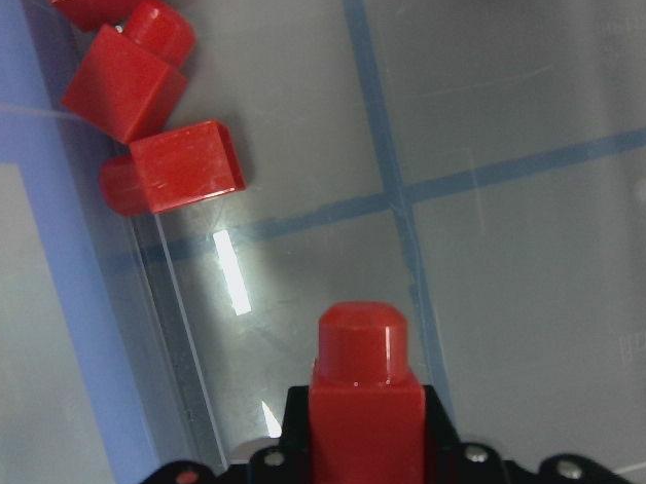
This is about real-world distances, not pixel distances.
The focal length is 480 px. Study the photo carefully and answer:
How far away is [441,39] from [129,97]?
146 mm

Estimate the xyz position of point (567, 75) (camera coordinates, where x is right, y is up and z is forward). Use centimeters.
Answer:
(12.2, 8.3, 23.8)

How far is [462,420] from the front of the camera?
25.7 cm

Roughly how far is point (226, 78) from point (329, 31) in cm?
5.4

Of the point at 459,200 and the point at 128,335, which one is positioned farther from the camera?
the point at 459,200

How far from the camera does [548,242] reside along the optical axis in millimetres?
248

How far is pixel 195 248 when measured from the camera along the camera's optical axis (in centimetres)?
23.5

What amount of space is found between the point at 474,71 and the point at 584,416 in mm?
195

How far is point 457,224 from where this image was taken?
0.797ft

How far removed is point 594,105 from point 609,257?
0.079 m

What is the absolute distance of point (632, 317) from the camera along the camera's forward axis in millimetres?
257

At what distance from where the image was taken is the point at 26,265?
0.155m

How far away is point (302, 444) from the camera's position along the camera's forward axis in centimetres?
12.3

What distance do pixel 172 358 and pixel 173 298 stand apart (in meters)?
0.031

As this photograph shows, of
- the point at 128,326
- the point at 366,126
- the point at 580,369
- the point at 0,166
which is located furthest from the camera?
the point at 580,369

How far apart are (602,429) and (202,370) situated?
0.725 feet

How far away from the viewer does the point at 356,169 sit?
23.6 centimetres

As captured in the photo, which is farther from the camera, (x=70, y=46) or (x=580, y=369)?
(x=580, y=369)

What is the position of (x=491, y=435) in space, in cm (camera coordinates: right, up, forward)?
(9.1, -10.5, 25.9)

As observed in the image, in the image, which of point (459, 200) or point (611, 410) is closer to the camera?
point (459, 200)

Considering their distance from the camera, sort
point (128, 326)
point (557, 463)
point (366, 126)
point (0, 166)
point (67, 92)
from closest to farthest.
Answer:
point (557, 463) < point (0, 166) < point (67, 92) < point (128, 326) < point (366, 126)

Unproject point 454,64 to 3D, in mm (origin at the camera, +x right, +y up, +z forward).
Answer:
(64, 87, 232)

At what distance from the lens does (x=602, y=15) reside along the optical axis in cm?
23.5
